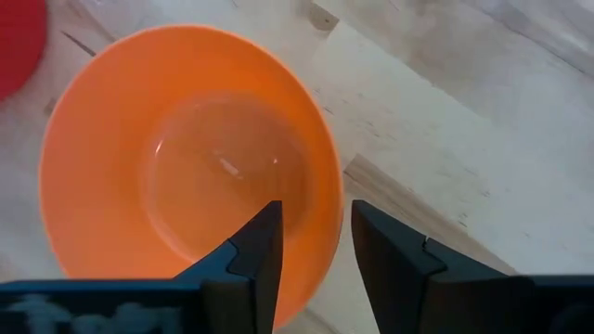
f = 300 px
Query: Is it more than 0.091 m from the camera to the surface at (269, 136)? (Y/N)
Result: Y
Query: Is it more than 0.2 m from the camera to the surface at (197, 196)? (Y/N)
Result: N
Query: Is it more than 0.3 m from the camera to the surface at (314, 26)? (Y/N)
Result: N
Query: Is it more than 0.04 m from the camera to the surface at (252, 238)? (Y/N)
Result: Y
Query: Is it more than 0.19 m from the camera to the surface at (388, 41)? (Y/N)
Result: N
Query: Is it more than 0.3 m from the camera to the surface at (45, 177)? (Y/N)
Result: N
